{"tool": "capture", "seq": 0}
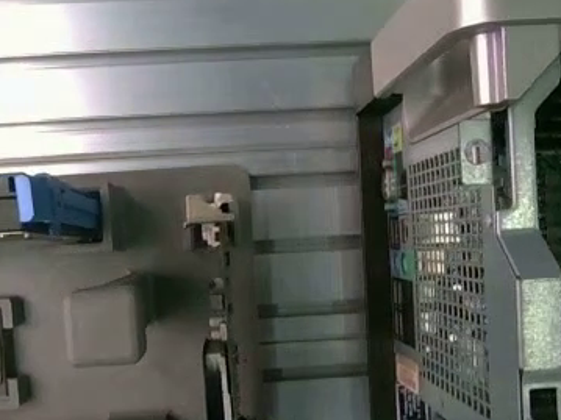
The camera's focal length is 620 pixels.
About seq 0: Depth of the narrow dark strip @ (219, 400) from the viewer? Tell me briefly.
About 29.4 cm.
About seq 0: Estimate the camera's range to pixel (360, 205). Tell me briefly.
Roughly 37.4 cm from the viewpoint.
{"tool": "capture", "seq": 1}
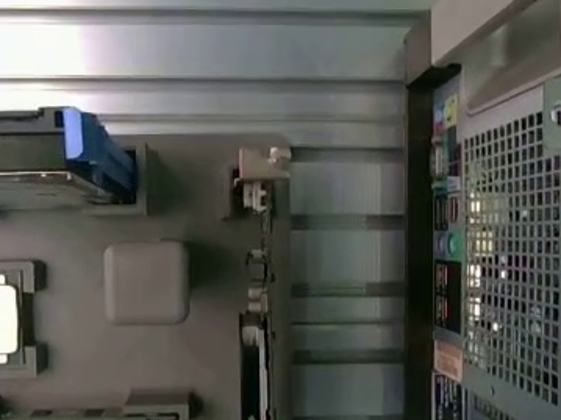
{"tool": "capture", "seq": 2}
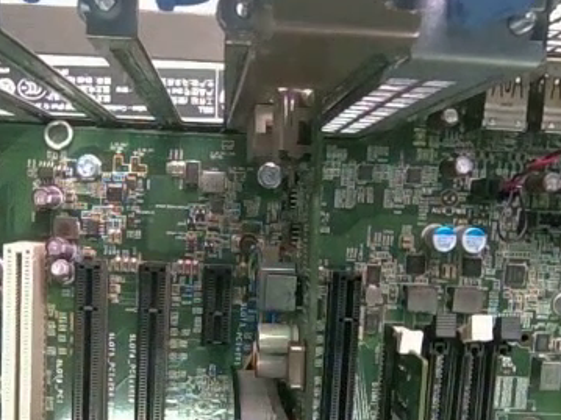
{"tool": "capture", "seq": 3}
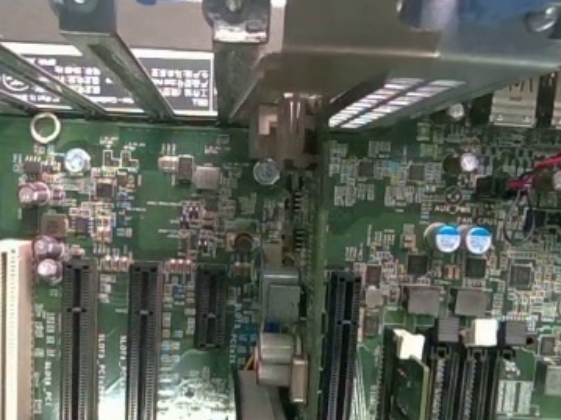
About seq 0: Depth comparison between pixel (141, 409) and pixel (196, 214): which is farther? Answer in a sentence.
That would be pixel (141, 409).
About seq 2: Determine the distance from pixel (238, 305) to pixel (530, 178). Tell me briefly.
About 10.2 cm, straight-line.
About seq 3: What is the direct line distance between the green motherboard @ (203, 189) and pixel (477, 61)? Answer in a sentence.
It's about 11.7 cm.
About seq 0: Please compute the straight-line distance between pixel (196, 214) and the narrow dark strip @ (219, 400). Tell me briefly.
Roughly 10.0 cm.
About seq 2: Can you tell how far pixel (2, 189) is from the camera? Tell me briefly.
Maybe 19.3 cm.
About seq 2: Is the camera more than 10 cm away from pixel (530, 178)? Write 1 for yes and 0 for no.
1
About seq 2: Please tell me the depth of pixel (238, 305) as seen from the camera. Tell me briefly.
Somewhere near 20.0 cm.
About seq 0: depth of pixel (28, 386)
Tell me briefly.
About 35.4 cm.
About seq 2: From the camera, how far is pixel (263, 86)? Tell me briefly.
Roughly 12.8 cm from the viewpoint.
